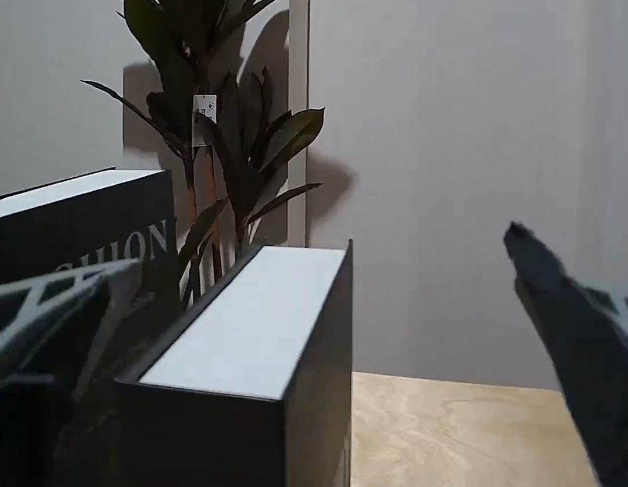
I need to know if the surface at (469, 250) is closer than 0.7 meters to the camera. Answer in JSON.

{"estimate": false}

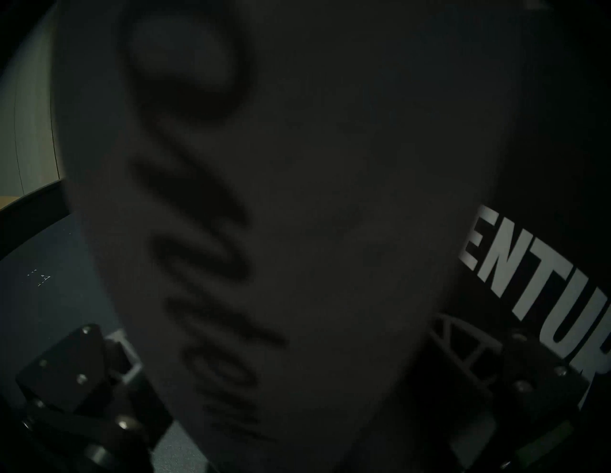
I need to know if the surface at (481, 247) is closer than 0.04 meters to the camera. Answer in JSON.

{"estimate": false}

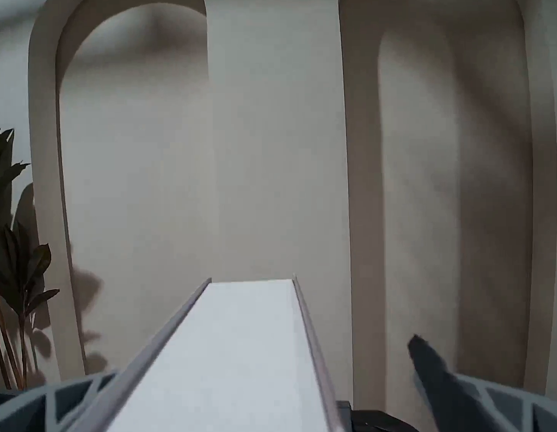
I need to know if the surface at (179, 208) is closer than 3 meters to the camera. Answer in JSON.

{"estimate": true}

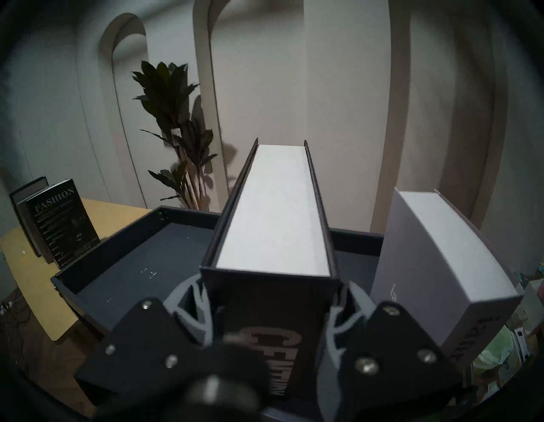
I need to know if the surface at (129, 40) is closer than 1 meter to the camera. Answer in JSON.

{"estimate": false}

